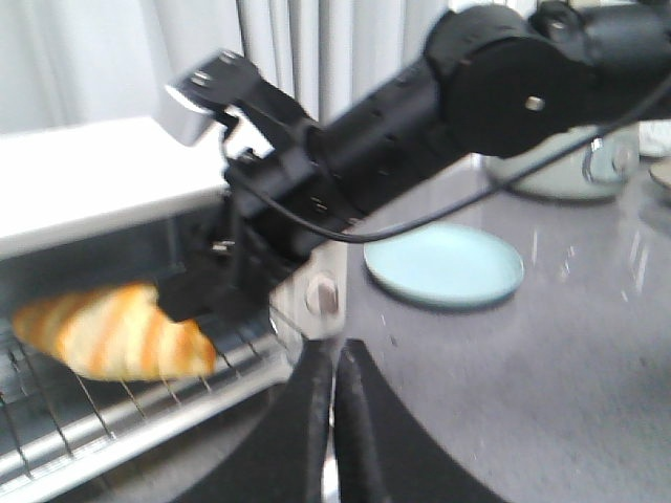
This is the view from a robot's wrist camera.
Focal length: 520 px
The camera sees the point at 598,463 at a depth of 39.5 cm.
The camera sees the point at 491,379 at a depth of 47.9 cm.
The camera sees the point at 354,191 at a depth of 26.3 cm.
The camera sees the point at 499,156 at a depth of 24.3 cm.
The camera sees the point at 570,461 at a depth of 39.7 cm.
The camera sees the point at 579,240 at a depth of 73.1 cm.
